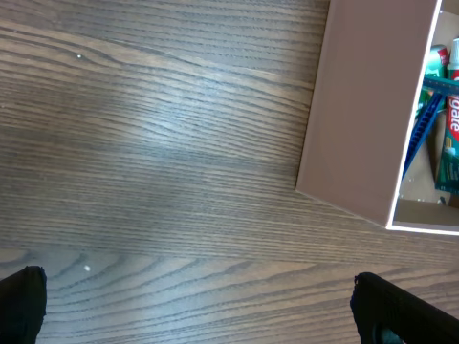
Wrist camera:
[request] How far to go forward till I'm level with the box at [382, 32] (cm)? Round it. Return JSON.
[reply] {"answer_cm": 15}
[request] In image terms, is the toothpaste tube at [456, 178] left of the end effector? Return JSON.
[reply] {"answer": false}
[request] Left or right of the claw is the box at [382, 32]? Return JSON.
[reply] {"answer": "right"}
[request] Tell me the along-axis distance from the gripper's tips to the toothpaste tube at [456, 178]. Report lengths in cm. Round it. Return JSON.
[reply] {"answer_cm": 19}
